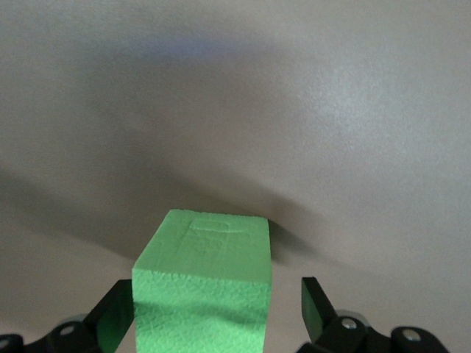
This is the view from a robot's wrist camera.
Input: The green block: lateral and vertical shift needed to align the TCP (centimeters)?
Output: Left 0.4cm; up 2.5cm.
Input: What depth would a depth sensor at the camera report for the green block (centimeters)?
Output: Approximately 11.9cm.
